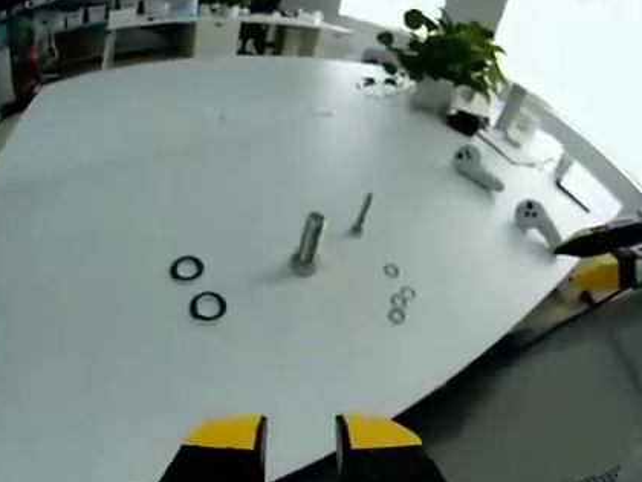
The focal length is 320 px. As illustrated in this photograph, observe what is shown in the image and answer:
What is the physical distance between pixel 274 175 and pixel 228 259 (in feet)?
0.594

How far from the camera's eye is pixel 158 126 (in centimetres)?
53.0

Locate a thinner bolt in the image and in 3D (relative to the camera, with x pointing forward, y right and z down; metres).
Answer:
(363, 214), at (0.390, 0.051, -0.032)

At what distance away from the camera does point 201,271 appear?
0.315m

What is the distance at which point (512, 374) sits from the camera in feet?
0.975

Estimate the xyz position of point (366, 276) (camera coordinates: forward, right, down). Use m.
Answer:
(0.362, 0.051, 0.039)

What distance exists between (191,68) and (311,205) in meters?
0.755

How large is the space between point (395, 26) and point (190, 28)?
2185 millimetres

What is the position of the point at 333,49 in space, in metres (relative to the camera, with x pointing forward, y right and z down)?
(3.038, 0.172, -2.049)

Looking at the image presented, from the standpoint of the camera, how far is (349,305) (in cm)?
32.6

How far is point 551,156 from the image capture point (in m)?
1.145

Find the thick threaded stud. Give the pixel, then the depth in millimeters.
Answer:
[309, 241], 321 millimeters

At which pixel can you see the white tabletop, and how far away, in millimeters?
(92, 190), 369 millimeters

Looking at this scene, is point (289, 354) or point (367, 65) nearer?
point (289, 354)

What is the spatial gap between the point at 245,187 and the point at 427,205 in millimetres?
285

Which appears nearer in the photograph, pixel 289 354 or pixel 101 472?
pixel 101 472

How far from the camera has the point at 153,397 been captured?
8.38 inches

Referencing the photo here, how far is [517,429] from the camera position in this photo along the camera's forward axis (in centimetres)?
24.1

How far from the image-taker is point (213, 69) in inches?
33.80

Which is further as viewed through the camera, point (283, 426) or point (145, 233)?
point (145, 233)
